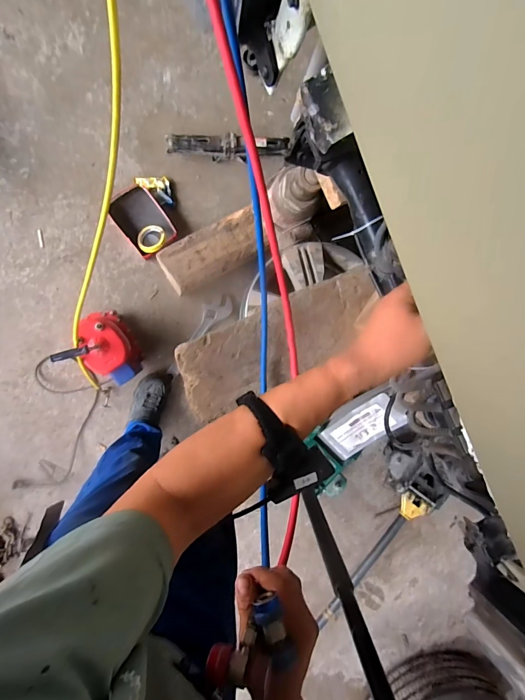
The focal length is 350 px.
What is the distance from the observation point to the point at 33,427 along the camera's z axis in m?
1.17

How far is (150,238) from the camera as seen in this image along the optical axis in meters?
1.15

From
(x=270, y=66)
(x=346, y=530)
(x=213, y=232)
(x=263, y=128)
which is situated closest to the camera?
(x=270, y=66)

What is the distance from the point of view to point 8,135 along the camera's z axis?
107.6 centimetres

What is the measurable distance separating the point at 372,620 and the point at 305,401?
1486mm

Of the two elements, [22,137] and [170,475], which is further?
[22,137]

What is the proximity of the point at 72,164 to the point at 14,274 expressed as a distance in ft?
1.32

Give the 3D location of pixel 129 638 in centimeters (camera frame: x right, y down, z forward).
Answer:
(-7.9, 17.1, 20.6)

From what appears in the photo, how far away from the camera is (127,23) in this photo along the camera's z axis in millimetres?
1091

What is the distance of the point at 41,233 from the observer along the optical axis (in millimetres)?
1101

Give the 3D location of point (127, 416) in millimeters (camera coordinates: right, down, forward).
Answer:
(-456, 226, 1173)

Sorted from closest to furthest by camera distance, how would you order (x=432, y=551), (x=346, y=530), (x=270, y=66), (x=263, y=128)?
(x=270, y=66)
(x=263, y=128)
(x=346, y=530)
(x=432, y=551)

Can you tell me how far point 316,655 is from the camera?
4.457ft

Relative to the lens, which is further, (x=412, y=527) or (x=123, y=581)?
(x=412, y=527)

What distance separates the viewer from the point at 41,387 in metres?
1.12

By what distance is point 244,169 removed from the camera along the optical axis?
3.858ft

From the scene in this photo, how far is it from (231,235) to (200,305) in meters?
0.27

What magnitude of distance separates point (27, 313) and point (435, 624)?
194.3 centimetres

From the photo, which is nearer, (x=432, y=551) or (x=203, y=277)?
(x=203, y=277)

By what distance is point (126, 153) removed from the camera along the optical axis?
1138 millimetres

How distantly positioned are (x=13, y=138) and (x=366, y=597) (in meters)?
2.02

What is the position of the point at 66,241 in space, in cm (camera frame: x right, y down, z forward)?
(-63.3, -35.0, 111.8)

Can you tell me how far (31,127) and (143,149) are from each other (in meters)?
0.34
